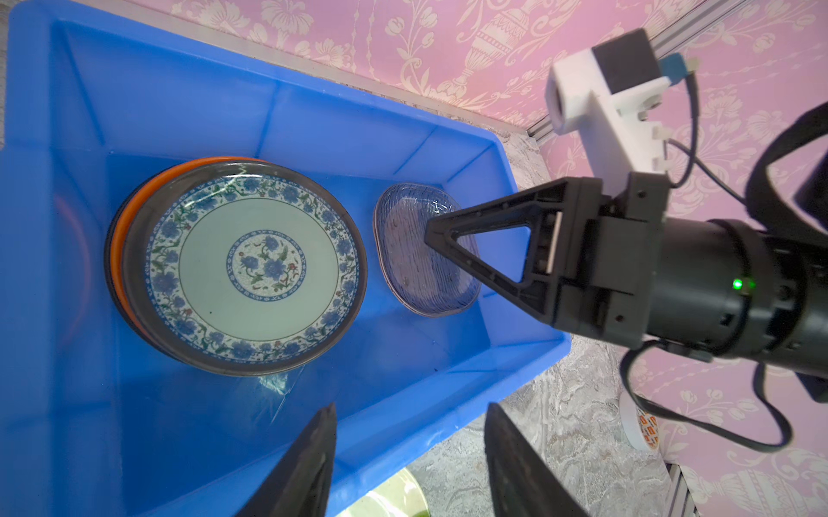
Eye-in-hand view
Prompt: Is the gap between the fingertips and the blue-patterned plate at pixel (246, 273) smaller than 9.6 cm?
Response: Nope.

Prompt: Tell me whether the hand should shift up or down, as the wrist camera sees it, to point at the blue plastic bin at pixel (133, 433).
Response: down

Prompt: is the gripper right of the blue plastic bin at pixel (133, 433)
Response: Yep.

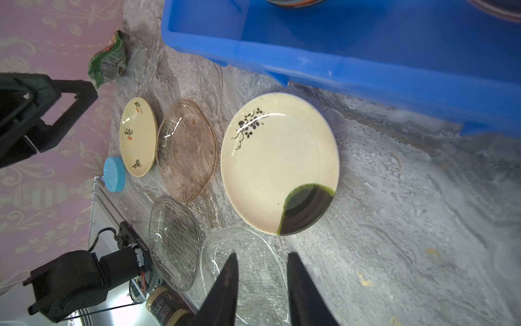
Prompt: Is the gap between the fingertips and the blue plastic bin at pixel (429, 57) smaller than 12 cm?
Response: Nope.

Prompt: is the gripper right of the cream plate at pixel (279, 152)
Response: Nope.

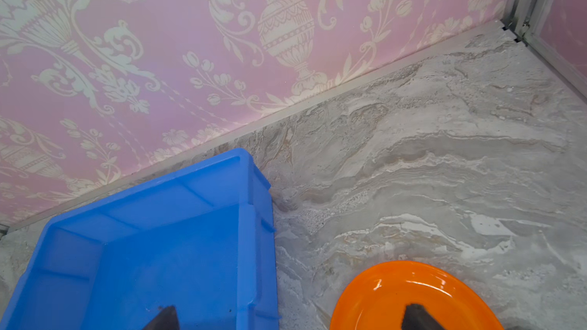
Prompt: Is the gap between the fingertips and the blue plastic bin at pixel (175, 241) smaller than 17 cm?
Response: Nope.

